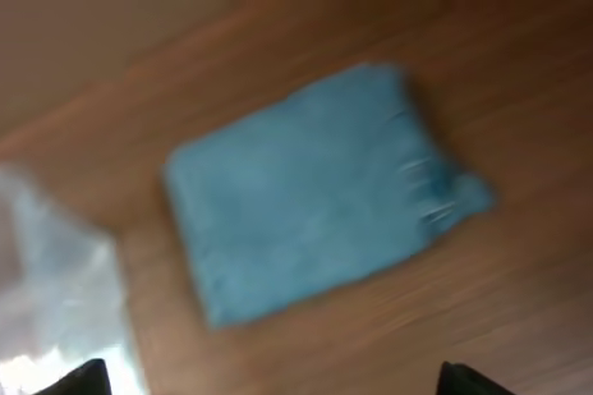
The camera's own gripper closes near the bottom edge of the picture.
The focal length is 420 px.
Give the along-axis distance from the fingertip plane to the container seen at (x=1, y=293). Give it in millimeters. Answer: 281 mm
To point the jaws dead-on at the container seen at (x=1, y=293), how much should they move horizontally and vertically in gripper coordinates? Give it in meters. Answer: left by 0.290 m, down by 0.164 m
